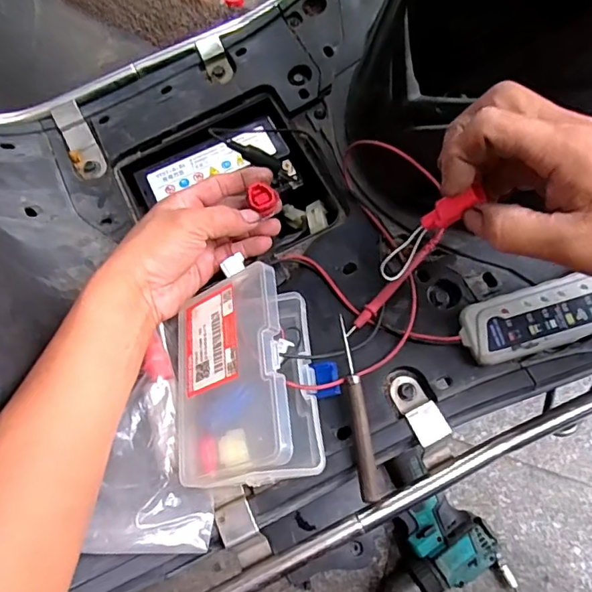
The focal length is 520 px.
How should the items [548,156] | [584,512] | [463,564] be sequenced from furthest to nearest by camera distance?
1. [584,512]
2. [463,564]
3. [548,156]

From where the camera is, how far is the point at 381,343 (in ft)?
1.30

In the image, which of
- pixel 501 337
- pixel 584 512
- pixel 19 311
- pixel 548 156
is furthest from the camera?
pixel 584 512

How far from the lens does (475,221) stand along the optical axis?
0.955 ft

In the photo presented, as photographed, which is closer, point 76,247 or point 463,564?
point 76,247

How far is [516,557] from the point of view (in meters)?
0.63

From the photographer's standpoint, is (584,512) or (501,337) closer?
(501,337)

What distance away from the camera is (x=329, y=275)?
420 millimetres

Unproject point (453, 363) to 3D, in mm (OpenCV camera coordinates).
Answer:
(118, 50, 388)

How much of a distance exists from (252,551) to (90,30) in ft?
2.52

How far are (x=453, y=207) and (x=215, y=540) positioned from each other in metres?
0.28

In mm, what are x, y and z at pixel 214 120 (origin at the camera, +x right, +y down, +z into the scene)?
(-79, -169, 501)

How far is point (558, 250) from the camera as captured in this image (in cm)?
25.7

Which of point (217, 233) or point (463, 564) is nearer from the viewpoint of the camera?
point (217, 233)

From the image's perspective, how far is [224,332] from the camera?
354 millimetres

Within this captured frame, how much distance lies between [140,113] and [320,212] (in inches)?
7.93

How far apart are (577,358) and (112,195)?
40.2 centimetres

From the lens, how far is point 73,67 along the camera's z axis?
2.538 feet

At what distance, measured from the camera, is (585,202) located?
0.810 feet

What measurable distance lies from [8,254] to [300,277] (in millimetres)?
215

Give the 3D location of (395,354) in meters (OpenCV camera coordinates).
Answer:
(0.075, 0.044, 0.393)

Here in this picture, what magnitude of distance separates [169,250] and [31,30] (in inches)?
23.90

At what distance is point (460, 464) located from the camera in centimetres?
38.8
